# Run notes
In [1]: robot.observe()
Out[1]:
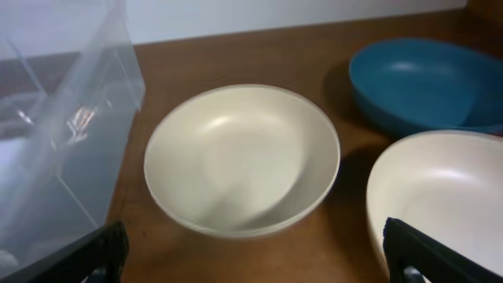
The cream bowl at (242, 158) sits 317 mm from the camera.
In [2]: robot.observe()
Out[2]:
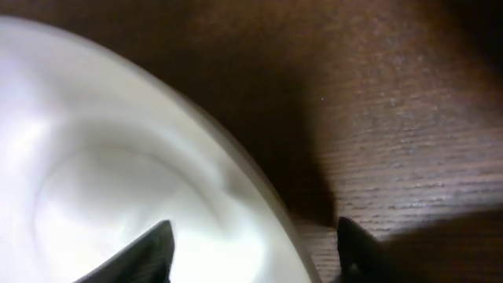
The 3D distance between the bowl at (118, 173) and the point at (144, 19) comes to 68 mm.
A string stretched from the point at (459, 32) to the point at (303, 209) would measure 82 mm.
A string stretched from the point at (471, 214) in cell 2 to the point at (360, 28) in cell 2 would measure 77 mm.
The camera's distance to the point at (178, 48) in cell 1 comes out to 530 mm.
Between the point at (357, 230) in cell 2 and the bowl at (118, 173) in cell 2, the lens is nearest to the point at (357, 230) in cell 2.
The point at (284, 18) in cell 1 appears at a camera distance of 556 mm.
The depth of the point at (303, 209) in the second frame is 105 mm.
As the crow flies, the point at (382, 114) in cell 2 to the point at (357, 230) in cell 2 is 42 mm.
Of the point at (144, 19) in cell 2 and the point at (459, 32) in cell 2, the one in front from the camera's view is the point at (459, 32) in cell 2.
